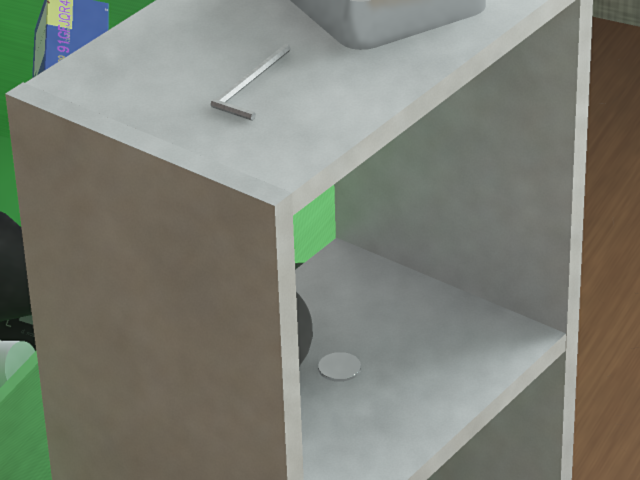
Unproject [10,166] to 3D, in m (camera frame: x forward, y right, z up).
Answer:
(1.863, -0.240, 0.057)

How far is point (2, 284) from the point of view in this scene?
1505 millimetres

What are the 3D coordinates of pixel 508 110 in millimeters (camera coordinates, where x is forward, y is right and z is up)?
(1246, 98, 67)

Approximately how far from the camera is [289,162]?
104.5 centimetres

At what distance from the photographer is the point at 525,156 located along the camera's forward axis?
4.115 feet

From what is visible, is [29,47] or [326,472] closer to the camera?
[326,472]

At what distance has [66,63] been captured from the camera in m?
1.118

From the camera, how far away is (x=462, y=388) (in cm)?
126.4

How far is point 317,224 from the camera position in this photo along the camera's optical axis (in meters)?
1.615

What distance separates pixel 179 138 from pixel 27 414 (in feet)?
0.996

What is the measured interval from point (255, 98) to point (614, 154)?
2.666ft

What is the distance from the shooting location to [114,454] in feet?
3.886

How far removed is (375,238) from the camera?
4.455ft

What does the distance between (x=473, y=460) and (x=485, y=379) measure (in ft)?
0.461

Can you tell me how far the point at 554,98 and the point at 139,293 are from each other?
0.252 meters

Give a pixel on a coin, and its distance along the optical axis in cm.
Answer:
(339,366), 127.8 cm

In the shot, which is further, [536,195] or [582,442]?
[582,442]
